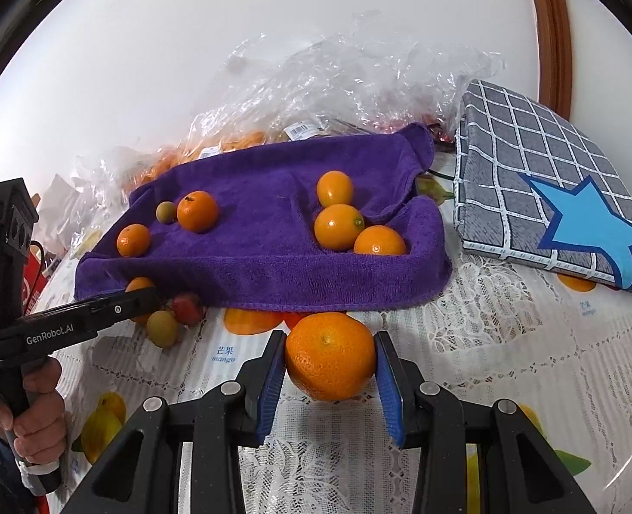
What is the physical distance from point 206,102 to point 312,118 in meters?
0.21

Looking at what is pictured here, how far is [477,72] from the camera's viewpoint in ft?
0.76

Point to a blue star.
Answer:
(587, 218)

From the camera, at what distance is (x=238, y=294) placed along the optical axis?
0.539 feet

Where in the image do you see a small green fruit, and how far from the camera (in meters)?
(162, 328), 0.151 meters

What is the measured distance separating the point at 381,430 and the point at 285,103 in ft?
1.39

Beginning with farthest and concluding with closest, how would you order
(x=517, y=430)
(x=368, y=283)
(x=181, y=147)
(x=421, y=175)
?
(x=181, y=147)
(x=421, y=175)
(x=368, y=283)
(x=517, y=430)

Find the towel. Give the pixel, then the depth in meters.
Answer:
(282, 275), 0.148 meters

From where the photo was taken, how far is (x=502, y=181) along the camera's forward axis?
19.8cm

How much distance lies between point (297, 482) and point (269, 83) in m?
0.48

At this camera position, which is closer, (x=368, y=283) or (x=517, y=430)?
(x=517, y=430)

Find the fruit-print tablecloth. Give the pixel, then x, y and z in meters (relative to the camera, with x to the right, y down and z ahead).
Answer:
(497,344), at (0.100, 0.047, 0.116)

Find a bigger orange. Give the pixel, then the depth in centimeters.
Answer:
(330, 355), 9.6 centimeters

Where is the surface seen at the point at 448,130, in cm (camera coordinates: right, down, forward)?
(15.6, -15.4, 26.3)

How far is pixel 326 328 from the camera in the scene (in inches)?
4.14

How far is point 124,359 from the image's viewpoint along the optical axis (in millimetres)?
155

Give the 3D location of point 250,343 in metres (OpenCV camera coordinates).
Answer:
(-0.040, 0.052, 0.153)

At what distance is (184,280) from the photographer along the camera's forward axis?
17.0 cm

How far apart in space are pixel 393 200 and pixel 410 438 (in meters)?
0.19

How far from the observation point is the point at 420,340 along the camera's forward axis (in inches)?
5.21

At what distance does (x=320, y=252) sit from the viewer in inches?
7.38

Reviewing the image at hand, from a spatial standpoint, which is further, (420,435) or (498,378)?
(498,378)
